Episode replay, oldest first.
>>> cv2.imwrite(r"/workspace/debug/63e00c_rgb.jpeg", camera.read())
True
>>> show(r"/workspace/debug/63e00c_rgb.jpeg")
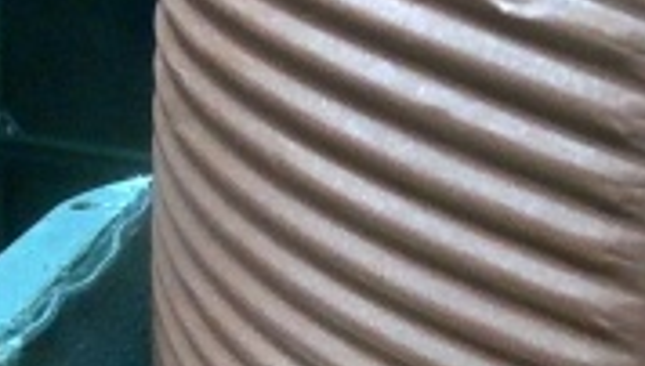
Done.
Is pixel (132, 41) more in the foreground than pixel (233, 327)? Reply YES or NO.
NO
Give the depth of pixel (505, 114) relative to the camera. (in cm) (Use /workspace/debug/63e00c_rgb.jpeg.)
4.9
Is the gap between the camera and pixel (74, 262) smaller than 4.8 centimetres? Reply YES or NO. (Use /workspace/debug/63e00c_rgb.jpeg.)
NO
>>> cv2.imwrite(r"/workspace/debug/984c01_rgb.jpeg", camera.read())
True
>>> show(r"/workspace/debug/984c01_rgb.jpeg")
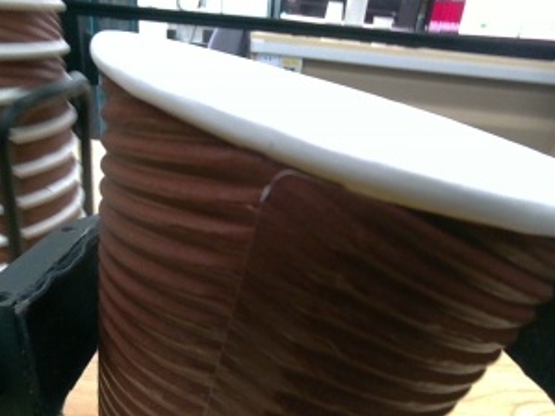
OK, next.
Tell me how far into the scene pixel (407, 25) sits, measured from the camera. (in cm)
174.8
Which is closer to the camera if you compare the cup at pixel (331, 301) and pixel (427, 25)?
cup at pixel (331, 301)
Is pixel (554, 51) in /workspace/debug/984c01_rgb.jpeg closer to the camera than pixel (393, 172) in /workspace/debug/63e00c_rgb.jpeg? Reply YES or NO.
NO
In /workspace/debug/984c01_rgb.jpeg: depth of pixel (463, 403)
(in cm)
19.5
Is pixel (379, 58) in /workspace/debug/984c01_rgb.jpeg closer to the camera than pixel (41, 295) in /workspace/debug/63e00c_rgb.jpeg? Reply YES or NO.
NO
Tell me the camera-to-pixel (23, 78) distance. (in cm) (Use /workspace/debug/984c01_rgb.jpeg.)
14.3
